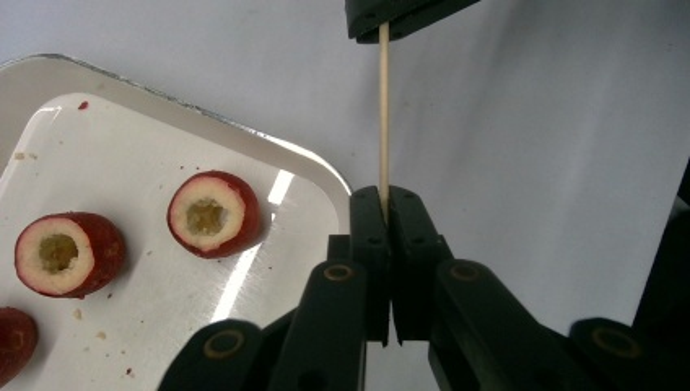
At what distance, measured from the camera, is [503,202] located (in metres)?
0.142

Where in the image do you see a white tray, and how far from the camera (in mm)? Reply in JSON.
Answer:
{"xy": [310, 175], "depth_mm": 136}

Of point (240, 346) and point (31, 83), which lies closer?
point (240, 346)

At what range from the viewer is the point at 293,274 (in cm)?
13.7

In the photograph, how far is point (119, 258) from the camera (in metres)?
0.130

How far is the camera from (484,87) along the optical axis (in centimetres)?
14.5

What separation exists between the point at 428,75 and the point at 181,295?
13.2 centimetres

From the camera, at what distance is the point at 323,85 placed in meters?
0.145

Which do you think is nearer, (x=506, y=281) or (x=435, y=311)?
(x=435, y=311)

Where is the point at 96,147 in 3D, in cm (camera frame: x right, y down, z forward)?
(-9.9, -1.9, 14.0)

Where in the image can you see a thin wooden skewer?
(381, 106)

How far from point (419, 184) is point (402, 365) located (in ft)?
0.233

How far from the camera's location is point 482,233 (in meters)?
0.141

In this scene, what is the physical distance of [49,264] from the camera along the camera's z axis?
0.391 feet

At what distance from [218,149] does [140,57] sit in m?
0.053

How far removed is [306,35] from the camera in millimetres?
147

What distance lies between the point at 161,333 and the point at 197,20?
0.127 metres

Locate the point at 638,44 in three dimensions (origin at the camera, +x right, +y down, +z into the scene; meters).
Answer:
(0.122, -0.063, 0.146)
